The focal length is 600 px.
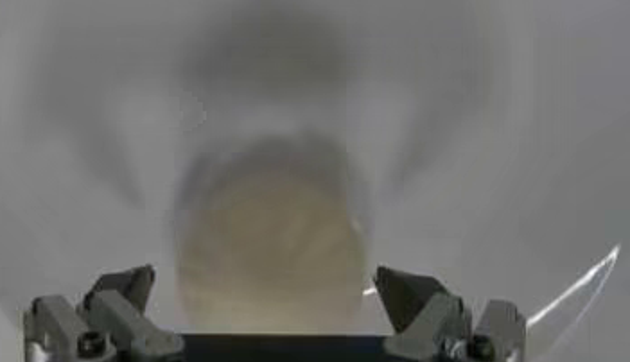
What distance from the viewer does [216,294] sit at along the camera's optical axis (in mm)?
280

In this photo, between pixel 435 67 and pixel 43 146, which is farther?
pixel 435 67

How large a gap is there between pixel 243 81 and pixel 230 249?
0.258 feet

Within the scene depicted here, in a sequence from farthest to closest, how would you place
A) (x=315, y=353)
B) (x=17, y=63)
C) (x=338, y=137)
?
(x=338, y=137) → (x=17, y=63) → (x=315, y=353)

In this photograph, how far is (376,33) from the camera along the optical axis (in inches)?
10.72

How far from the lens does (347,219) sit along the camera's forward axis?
0.280 metres

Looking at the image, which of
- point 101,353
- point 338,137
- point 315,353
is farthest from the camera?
point 338,137

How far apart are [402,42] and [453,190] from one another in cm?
7.3

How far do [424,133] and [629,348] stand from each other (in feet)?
0.487

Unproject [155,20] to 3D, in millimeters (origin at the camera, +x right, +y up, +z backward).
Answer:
(-71, 71, -253)

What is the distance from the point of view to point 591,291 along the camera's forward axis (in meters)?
0.305

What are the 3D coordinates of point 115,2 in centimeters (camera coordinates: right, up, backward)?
(-8.8, 7.8, -24.8)

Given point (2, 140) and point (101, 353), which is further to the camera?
point (2, 140)

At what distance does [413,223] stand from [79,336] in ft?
0.575

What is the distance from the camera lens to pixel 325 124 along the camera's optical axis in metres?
0.274

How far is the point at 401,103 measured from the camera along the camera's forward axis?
278 millimetres

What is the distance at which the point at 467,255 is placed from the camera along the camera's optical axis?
292mm

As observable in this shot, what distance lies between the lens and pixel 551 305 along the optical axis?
30.2 cm

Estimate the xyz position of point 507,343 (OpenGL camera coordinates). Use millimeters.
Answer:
(49, -42, -166)

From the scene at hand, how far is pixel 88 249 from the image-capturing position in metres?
0.258

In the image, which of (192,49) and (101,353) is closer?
(101,353)

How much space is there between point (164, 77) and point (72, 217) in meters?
0.075

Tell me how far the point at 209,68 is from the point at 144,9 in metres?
0.039
